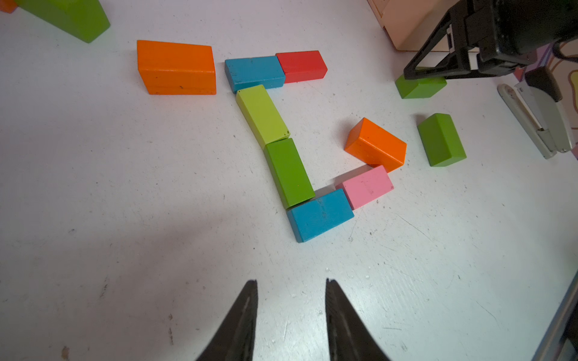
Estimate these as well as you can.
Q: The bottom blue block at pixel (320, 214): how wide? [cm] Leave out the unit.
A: 2.8
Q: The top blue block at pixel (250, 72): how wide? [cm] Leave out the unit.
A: 3.1
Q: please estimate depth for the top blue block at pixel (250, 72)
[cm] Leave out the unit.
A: 21.2
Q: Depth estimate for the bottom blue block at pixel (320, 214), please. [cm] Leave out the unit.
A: 18.6
